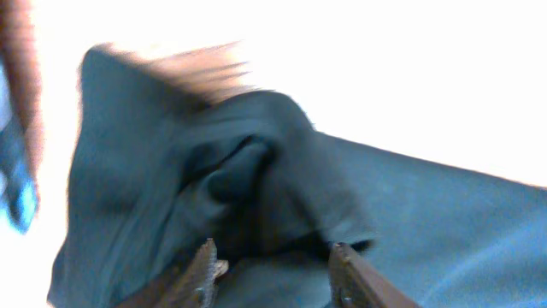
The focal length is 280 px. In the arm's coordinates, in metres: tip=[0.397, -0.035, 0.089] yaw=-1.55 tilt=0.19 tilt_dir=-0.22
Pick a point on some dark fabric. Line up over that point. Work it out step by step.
Dark fabric: at (475, 218)
Spot straight below the gripper: (267, 166)
Error right in the image ≈ 0.159 m
Error up in the image ≈ -0.042 m
Image right, in the arm's axes = (cos(yaw), sin(yaw)) = (cos(-1.55), sin(-1.55)) = (0.021, -1.000)
Image up, in the arm's axes = (-sin(yaw), cos(yaw)) = (1.000, 0.021)
Move = error right · image right + error up · image up = 0.159 · (0.021, -1.000) + (-0.042) · (1.000, 0.021) = (-0.039, -0.160) m
New position = tip + move = (0.397, -0.035) + (-0.039, -0.160) = (0.358, -0.195) m
Length of the move = √((-0.039)² + (-0.160)²) = 0.165 m
Lined up before moving (within 0.02 m)? 0.165 ≥ 0.02, so no
